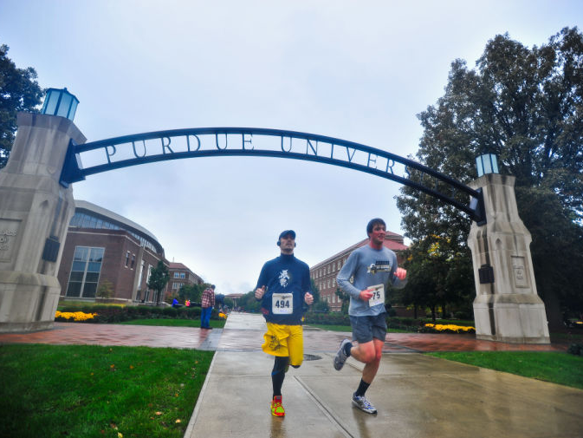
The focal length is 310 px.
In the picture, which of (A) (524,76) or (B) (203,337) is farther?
(A) (524,76)

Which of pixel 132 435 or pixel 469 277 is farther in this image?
pixel 469 277

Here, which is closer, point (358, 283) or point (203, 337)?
point (358, 283)

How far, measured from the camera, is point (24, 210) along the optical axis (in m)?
8.34

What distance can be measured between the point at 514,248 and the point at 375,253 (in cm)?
957

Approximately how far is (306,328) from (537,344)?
10.5 meters

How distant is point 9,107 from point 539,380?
96.8 ft

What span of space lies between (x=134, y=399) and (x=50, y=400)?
0.75 meters

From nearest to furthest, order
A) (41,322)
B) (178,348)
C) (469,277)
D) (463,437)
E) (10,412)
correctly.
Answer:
(463,437), (10,412), (178,348), (41,322), (469,277)

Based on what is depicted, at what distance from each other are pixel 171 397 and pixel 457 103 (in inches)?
780

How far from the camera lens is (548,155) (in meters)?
16.5

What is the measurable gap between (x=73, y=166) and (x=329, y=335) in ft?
34.9

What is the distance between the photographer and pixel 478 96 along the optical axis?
16.8 meters

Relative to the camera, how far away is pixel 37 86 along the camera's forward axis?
74.4 ft

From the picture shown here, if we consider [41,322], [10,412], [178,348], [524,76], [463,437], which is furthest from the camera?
[524,76]

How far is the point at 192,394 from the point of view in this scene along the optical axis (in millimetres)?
3523

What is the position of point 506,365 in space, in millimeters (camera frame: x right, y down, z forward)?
(3921, 2670, 5500)

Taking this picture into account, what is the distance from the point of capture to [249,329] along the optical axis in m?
14.0

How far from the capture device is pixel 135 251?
1677 inches

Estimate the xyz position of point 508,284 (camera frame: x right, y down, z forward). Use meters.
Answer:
(7.28, 2.21, 10.09)

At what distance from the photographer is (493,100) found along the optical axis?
16842mm

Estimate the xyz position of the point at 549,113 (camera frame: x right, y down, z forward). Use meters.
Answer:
(13.57, -5.54, 15.75)

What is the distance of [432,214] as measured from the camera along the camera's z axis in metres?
18.1
